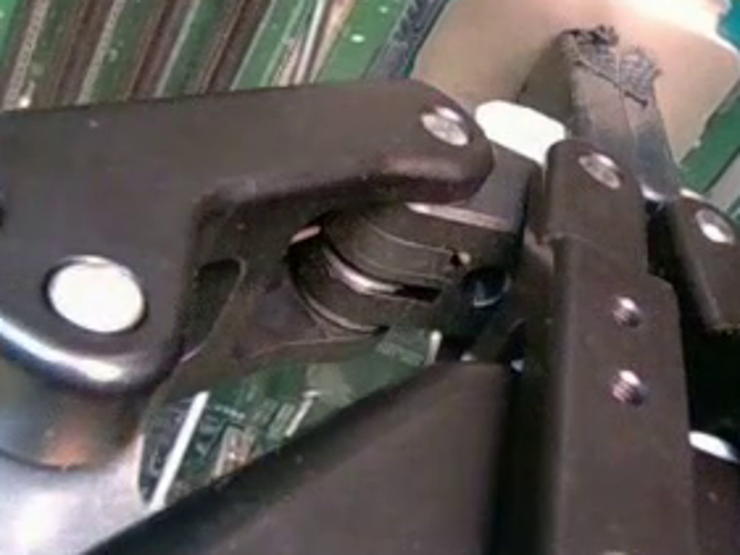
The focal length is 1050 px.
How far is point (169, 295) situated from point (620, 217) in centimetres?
5.5

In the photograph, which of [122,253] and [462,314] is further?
[462,314]

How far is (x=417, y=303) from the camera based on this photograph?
0.369ft

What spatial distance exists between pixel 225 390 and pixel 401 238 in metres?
0.112

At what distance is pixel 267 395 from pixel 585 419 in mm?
141

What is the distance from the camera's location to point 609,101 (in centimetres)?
13.8

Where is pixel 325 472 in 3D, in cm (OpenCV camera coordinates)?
(-0.3, 1.2, 7.0)

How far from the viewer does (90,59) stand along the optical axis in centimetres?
16.3

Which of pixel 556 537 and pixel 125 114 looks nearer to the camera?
pixel 556 537

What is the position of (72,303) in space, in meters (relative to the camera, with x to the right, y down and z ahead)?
(-0.019, 0.001, 0.070)

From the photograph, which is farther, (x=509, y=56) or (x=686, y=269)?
(x=509, y=56)

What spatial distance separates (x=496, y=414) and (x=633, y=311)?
1.8 centimetres

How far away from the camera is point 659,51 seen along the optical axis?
145 mm

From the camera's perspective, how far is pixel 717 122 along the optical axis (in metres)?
0.159

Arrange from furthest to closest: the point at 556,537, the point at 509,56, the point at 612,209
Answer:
the point at 509,56, the point at 612,209, the point at 556,537

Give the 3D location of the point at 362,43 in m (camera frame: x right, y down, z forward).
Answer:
(-0.001, -0.036, 0.159)

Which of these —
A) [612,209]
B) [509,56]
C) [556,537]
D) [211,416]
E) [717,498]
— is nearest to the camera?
[556,537]

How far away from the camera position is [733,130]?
0.160 metres

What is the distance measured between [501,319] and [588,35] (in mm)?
64

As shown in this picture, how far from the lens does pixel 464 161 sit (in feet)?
0.351

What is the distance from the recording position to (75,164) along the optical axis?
3.20 inches

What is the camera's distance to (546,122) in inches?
5.38
